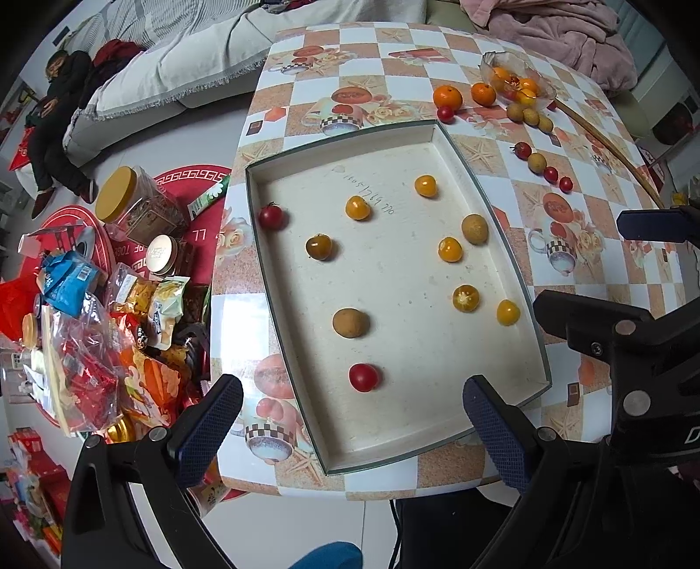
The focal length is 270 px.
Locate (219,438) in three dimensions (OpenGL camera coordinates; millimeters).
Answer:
(-50, -53, -83)

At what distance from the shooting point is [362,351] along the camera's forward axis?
0.23 m

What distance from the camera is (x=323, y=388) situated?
222 millimetres

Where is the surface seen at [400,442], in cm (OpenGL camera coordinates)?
(4.1, -12.3, -20.5)

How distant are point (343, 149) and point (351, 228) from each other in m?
0.09

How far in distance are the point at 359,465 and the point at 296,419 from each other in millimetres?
72

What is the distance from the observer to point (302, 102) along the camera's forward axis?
11.22 inches

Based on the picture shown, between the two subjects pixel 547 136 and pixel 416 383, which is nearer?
pixel 416 383

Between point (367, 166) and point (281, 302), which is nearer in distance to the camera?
point (281, 302)

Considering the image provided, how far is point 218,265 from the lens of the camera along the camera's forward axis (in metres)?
0.25

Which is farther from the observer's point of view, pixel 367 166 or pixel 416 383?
pixel 367 166

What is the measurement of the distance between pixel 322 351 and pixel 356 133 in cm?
21.3

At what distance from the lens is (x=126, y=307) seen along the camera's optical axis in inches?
13.94

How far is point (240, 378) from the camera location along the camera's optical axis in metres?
0.23

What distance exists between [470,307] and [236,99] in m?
1.42

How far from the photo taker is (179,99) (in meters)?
0.70

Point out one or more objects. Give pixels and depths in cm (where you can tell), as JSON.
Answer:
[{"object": "glass dish", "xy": [516, 79]}, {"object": "shallow white tray", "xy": [408, 292], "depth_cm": 23.2}]

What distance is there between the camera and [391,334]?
226 millimetres
